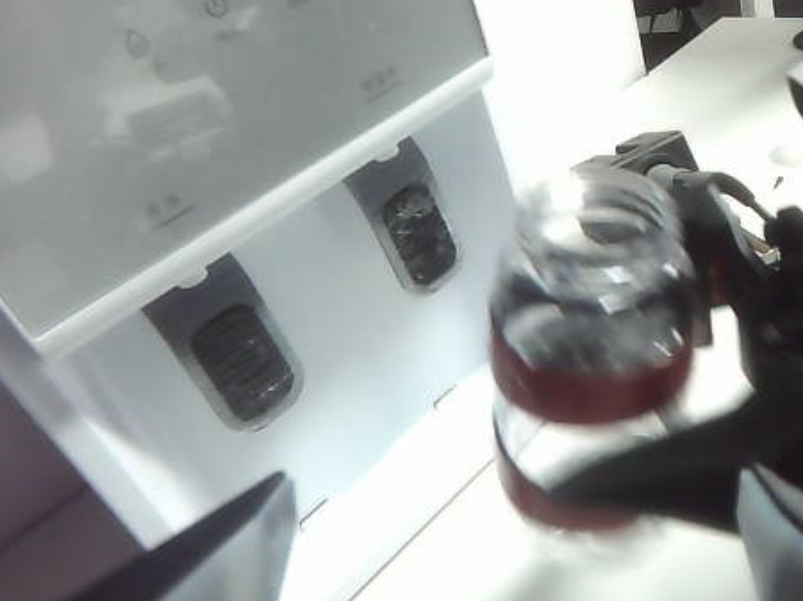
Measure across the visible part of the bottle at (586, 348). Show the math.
Real span ~ 5.5 cm
Edges: (491, 344), (691, 354)
Span in the image = sqrt((691 - 491)**2 + (354 - 344)**2) = 200 px
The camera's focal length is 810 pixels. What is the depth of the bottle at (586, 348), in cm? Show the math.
Depth = focal length * real span / span in the image = 810 * 5.5 / 200 = 22.3 cm
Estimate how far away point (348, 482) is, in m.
0.466
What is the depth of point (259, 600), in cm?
9.4
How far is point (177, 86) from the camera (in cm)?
29.0
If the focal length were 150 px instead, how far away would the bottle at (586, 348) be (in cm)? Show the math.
Depth = focal length * real span / span in the image = 150 * 5.5 / 200 = 4.1 cm
